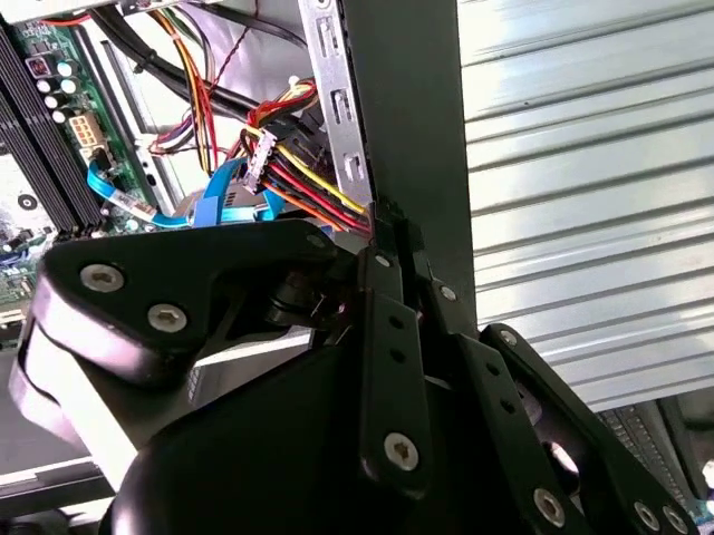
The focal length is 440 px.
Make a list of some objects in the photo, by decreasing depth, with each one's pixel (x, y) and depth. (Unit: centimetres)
- corrugated metal panel: [590, 123]; 34.3 cm
- black cable: [247, 20]; 27.8 cm
- green motherboard: [64, 77]; 27.3 cm
- blue flat cable: [108, 192]; 26.6 cm
- black cable: [224, 101]; 25.1 cm
- blue flat cable: [276, 203]; 23.6 cm
- white plastic connector: [267, 142]; 14.6 cm
- perforated metal bracket: [324, 30]; 14.2 cm

